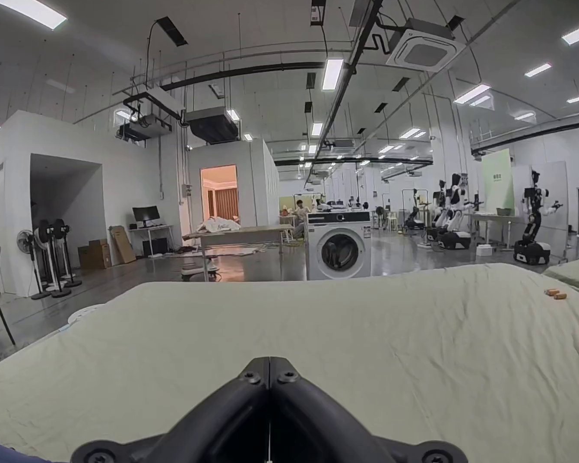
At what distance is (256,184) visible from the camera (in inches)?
272.04

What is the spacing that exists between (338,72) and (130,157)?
513.9 centimetres

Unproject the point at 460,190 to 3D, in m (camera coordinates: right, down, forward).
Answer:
(3.428, -0.876, 4.155)

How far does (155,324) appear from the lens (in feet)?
1.951

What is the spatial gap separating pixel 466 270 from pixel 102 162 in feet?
19.971

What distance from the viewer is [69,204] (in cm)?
416.8

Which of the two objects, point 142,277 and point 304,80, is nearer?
point 142,277

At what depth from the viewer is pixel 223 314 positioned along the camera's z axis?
689 millimetres

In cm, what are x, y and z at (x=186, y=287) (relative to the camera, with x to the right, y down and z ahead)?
(-43.9, 23.7, 96.6)

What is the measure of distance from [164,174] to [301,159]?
4.649 m

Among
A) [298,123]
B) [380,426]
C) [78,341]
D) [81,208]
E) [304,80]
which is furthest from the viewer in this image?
[298,123]

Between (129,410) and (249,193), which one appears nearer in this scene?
(129,410)

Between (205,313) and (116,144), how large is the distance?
594.4 centimetres

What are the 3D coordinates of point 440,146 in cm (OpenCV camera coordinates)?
(446.3, -256.4, 613.4)

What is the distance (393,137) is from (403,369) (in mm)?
9529

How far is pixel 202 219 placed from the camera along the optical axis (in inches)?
275.39

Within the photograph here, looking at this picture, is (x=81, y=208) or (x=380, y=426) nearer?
(x=380, y=426)

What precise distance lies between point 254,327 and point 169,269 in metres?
4.074

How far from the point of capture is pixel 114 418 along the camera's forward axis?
23.5 centimetres

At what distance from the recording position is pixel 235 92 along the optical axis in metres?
7.478

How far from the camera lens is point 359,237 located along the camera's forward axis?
215.6 cm

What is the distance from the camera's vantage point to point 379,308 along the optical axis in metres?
0.684

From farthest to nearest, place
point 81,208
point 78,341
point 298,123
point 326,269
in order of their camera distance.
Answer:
point 298,123 > point 81,208 > point 326,269 > point 78,341
